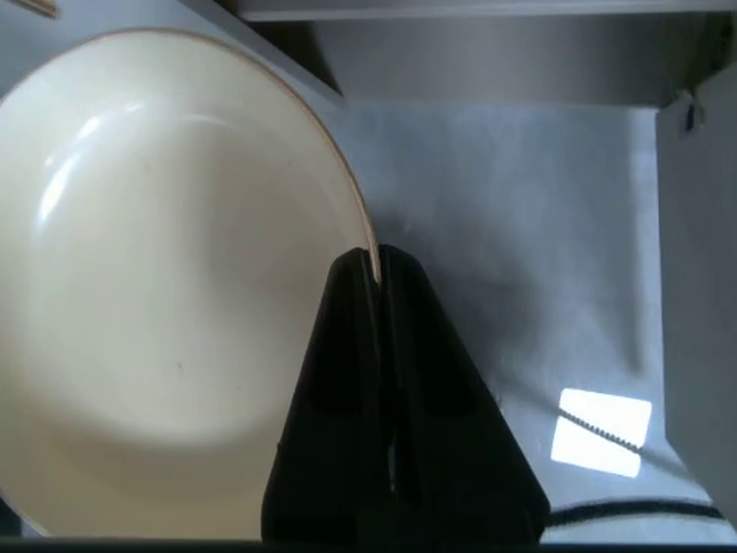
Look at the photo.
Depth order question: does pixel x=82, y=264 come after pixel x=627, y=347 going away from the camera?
no
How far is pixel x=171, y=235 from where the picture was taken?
around 193 millimeters
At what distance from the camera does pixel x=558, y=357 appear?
around 683 millimeters
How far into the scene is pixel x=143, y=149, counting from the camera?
around 188 millimeters
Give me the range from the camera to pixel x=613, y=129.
around 631 millimeters
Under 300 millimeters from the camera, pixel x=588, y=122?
no
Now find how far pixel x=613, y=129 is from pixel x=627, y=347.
around 273 millimeters
